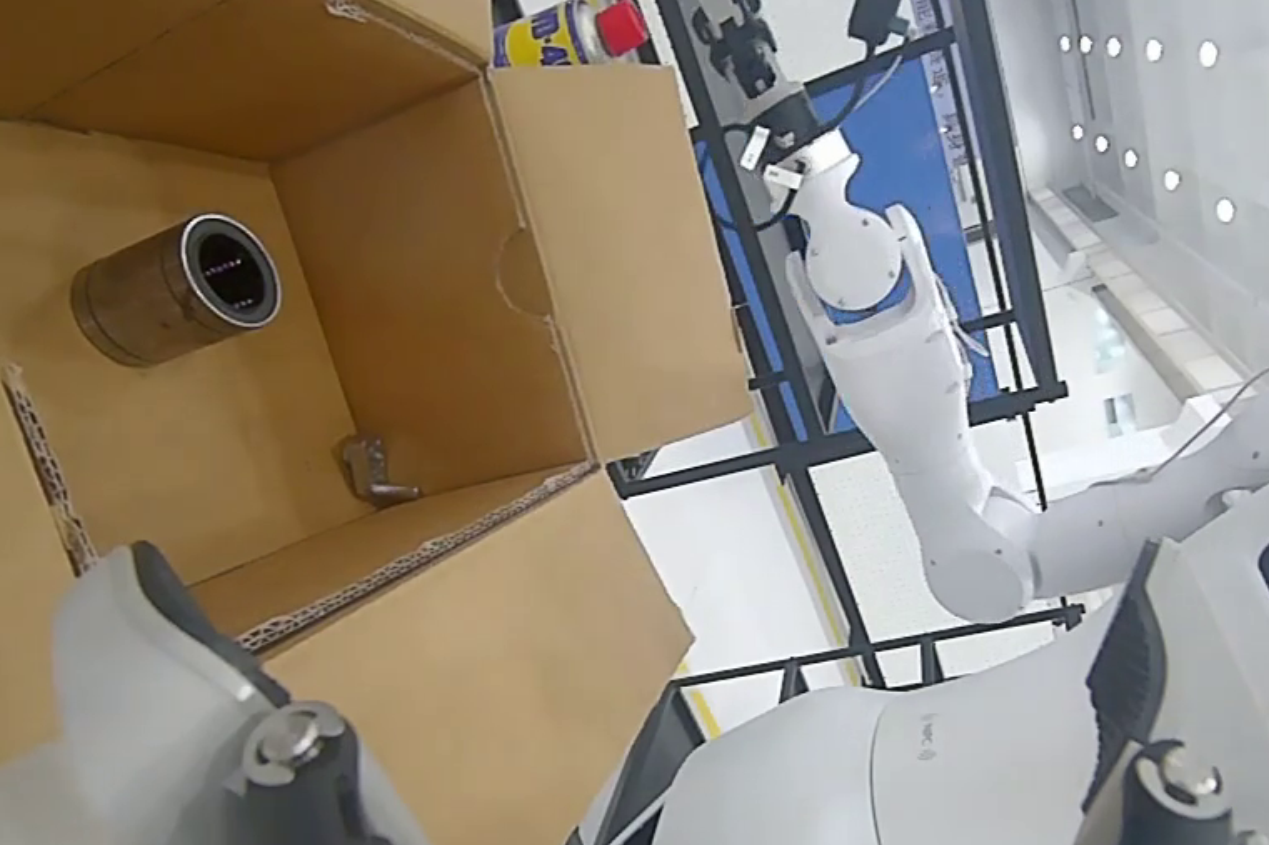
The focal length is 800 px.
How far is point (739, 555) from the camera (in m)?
2.971
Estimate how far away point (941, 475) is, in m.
0.720
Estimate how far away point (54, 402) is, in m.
0.320
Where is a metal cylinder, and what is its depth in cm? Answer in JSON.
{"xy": [180, 282], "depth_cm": 32.2}
